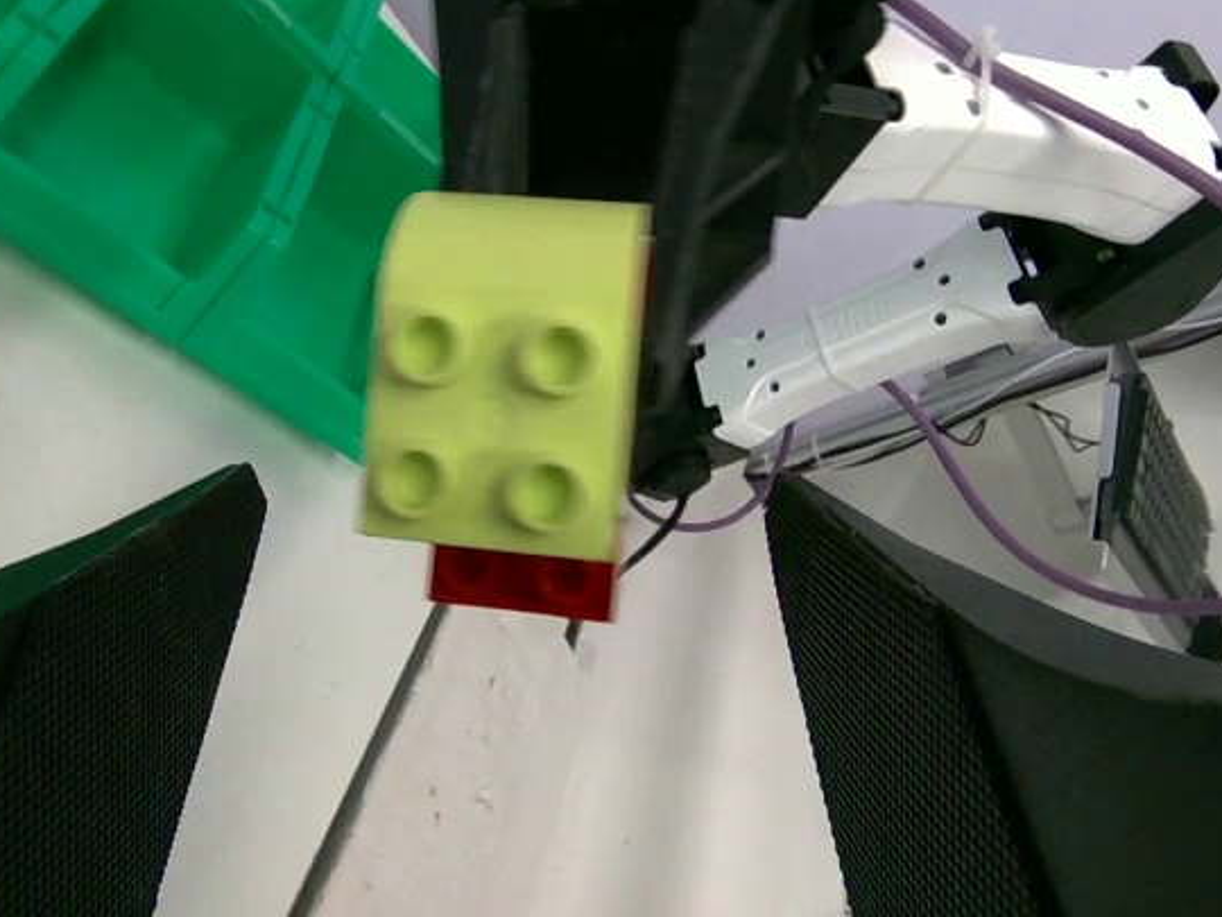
I need the width of the pale yellow-green lego.
1) 1.0 centimetres
2) 3.2 centimetres
3) 1.8 centimetres
4) 5.7 centimetres
2)
How far does the camera sit from the pale yellow-green lego?
1) 15.0 centimetres
2) 10.7 centimetres
2)
